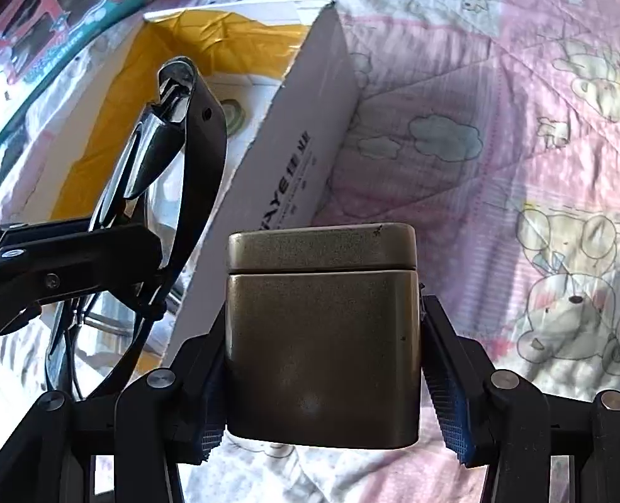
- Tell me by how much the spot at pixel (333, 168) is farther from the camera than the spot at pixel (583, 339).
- About 11.0 centimetres.
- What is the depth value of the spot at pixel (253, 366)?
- About 9.2 centimetres.
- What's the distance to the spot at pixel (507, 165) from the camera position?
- About 29.2 centimetres.
